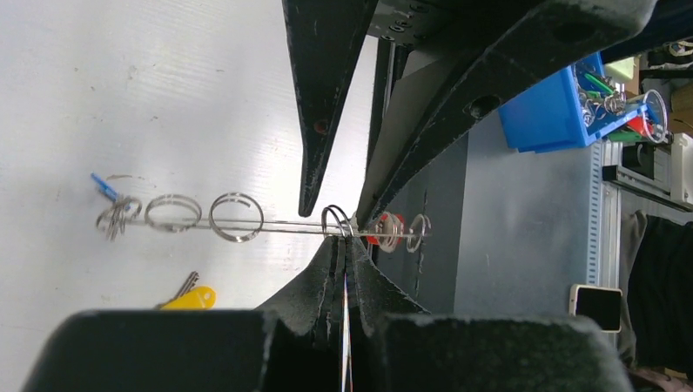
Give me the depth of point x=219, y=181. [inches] 13.4 inches, roughly.
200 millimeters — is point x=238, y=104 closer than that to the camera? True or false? False.
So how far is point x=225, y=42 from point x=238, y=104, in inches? roughly 2.3 inches
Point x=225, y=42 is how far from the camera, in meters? Maybe 0.350 meters.
